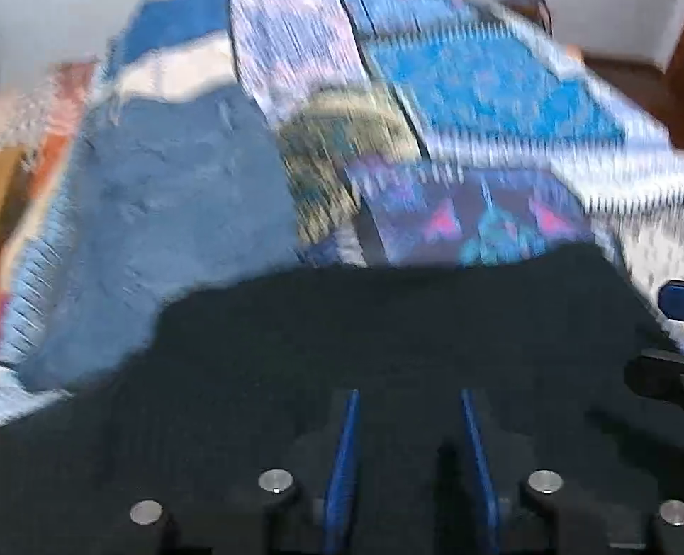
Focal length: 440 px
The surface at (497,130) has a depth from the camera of 15.5 inches.
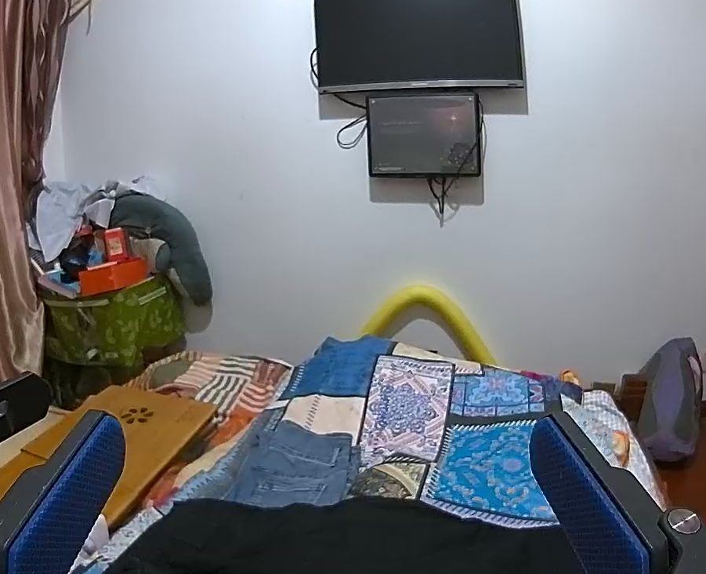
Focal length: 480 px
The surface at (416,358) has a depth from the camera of 42.0 inches.
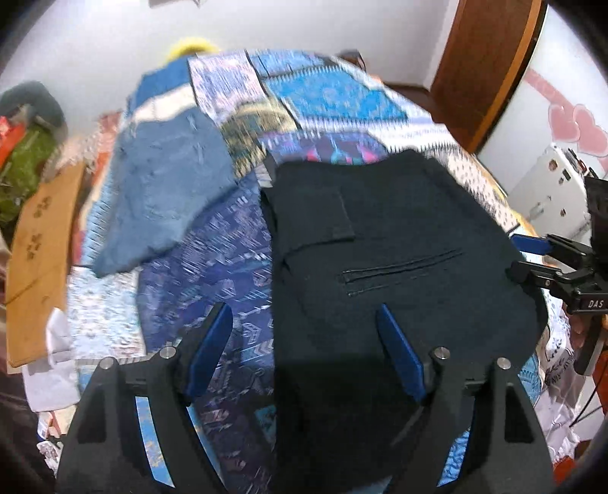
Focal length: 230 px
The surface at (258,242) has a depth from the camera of 7.8 inches.
